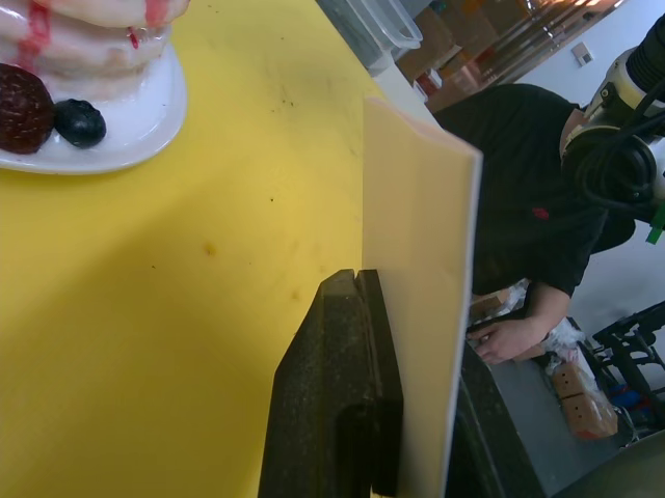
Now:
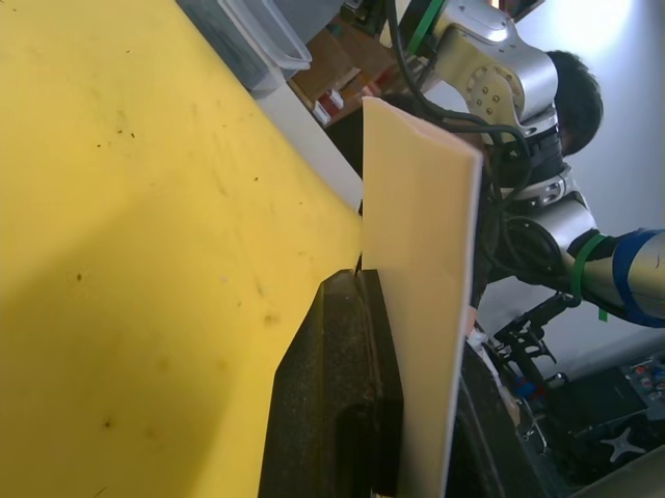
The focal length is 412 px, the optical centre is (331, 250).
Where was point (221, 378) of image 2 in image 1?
hidden
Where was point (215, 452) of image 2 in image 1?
hidden
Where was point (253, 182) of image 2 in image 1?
hidden
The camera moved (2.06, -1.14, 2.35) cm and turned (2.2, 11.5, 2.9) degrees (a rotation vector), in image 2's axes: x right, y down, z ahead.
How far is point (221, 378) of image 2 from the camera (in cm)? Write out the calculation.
Same point in image 1: hidden, so can't triangulate
Depth by eye ≈ 16.7 cm
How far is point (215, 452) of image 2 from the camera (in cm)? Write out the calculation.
Same point in image 1: hidden, so can't triangulate
Depth by eye ≈ 14.5 cm
